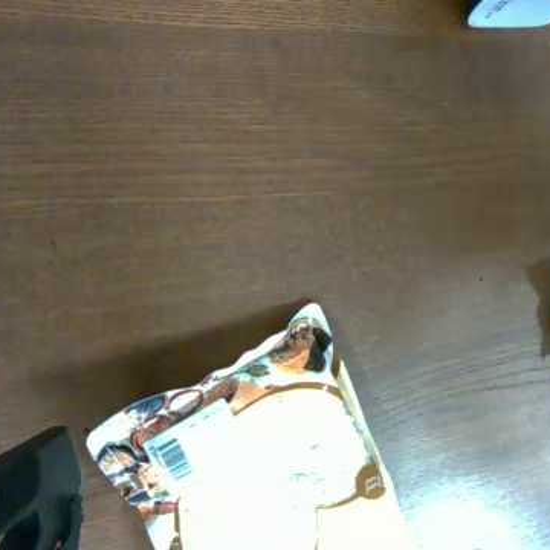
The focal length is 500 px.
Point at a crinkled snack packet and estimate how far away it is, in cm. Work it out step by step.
Location: (239, 457)
Opposite edges: (141, 513), (364, 423)
Span in the image = √((364 - 141)² + (513 - 423)²) = 240 px
Actual span ≈ 14.2 cm
Depth = focal length · actual span / span in the image = 500 · 14.2 / 240 = 29.6 cm
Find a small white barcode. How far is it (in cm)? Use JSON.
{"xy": [170, 456], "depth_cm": 27.0}
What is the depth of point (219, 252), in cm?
30.6
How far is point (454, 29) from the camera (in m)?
0.36
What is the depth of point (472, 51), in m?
0.37
